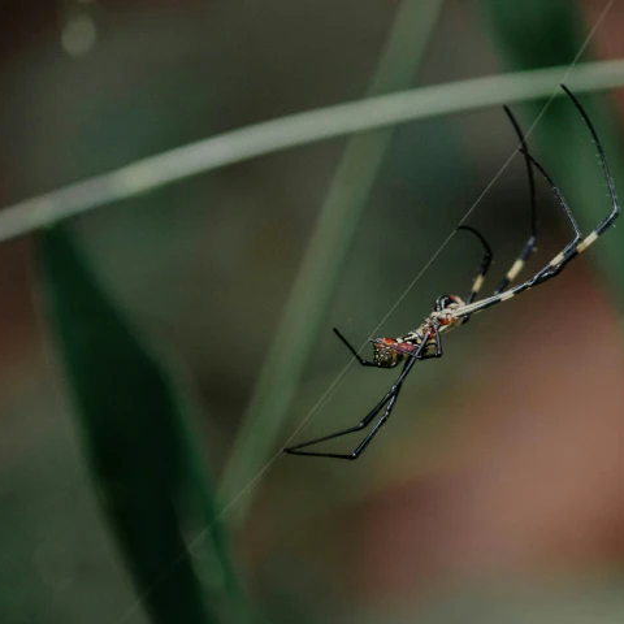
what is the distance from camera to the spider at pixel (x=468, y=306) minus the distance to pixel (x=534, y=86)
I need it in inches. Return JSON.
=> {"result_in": 1.7}
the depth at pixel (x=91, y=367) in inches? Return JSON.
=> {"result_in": 6.1}
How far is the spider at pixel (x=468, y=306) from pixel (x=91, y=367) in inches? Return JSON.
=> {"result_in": 2.8}
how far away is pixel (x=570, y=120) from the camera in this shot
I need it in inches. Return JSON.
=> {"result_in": 6.5}
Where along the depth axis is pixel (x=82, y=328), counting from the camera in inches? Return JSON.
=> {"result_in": 6.1}
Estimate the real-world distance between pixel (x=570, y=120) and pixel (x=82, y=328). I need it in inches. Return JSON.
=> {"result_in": 2.9}
